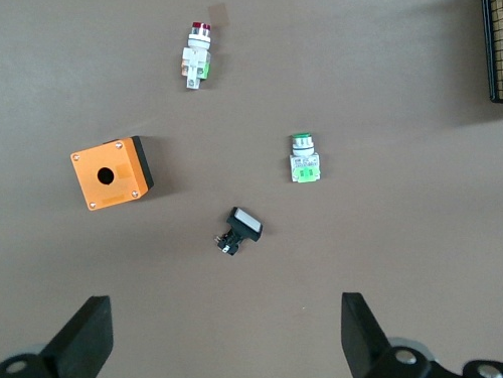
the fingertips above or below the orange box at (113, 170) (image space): below
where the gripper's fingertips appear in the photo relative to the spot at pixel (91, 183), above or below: below
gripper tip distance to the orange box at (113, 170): 14 in
